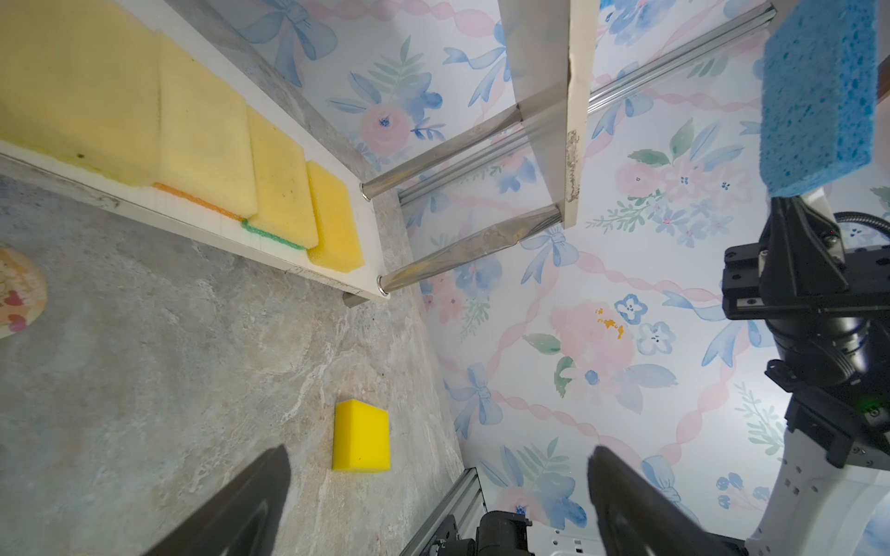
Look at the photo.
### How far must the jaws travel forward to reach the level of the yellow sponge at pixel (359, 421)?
0.217 m

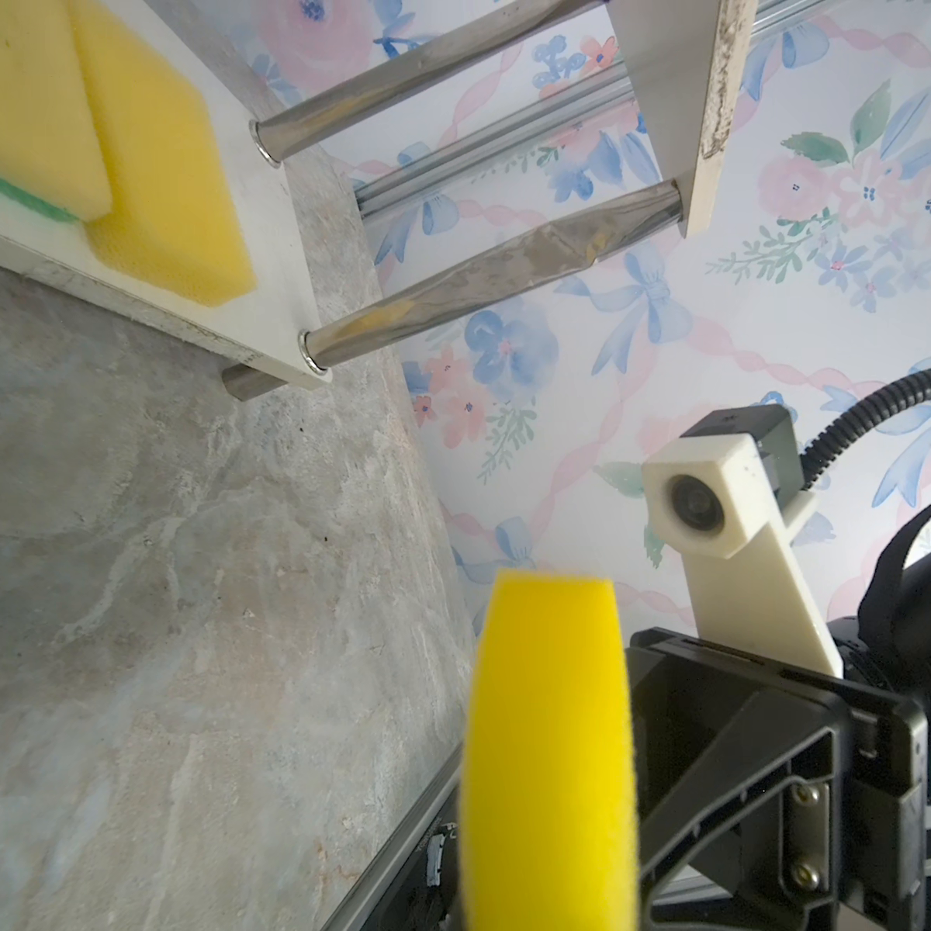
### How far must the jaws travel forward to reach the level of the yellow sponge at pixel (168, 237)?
0.193 m

